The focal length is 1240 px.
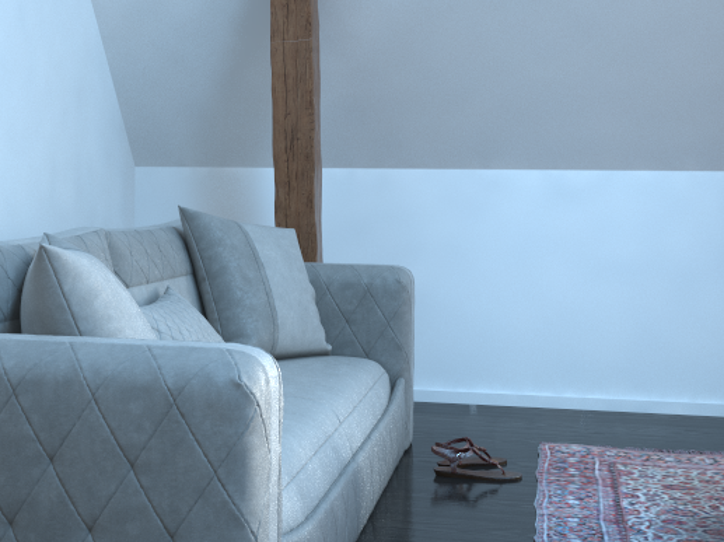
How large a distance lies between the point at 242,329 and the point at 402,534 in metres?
0.83

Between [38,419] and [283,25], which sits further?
[283,25]

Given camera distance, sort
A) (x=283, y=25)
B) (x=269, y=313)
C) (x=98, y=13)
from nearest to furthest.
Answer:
(x=269, y=313), (x=283, y=25), (x=98, y=13)

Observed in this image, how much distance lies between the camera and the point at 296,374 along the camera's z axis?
3551 mm

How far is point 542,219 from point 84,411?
329 cm

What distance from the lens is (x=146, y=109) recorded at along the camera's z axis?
5.04 metres

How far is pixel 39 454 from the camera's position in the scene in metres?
2.00

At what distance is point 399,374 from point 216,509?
2.19m

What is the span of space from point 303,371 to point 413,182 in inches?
65.6

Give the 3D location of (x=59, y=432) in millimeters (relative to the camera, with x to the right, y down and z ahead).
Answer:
(-488, 260, 1991)

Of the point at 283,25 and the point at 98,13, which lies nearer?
the point at 283,25

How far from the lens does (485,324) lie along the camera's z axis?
5.09m

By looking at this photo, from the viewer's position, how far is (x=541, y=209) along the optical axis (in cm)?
503

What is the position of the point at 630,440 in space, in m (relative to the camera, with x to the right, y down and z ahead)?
(0.93, 0.59, 4.47)

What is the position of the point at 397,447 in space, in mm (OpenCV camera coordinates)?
(104, 539, 3871)

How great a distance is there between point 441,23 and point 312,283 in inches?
45.3

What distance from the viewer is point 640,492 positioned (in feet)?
12.1

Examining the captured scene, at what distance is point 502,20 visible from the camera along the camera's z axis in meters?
4.54

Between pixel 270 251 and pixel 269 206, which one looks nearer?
pixel 270 251

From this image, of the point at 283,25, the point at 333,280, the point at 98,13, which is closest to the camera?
the point at 333,280

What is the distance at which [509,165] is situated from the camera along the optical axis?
502cm

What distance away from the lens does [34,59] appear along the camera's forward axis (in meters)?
4.17

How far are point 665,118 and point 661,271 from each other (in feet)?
2.01
